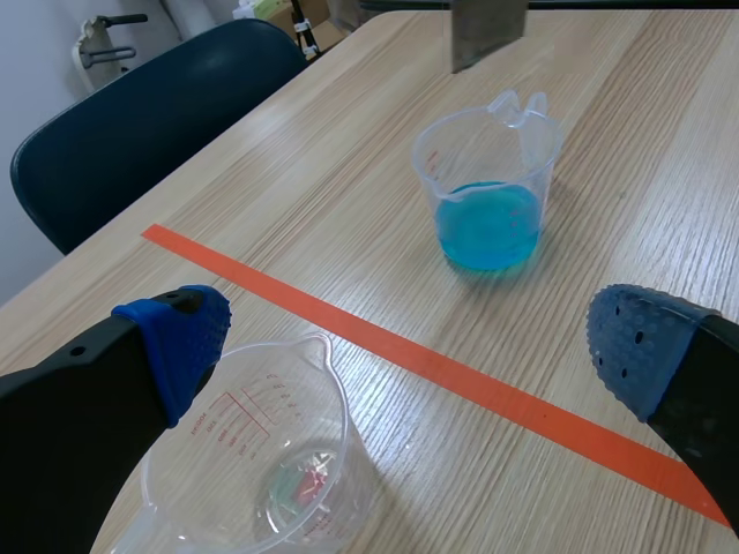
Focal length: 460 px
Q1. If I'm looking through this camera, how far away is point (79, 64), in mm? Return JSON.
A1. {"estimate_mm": 1703}

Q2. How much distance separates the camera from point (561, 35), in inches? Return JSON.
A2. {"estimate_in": 21.2}

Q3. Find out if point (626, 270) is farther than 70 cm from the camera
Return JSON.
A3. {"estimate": false}

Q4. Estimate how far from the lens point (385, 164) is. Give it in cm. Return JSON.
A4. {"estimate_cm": 44.6}

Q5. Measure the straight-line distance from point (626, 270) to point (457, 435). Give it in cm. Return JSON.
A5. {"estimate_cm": 16.2}

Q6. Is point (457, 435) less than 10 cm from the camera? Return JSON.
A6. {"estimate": false}

